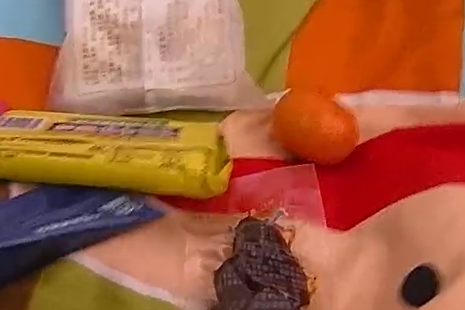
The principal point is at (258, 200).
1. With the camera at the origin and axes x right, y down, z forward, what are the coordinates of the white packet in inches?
[-1.7, -3.5, 9.6]
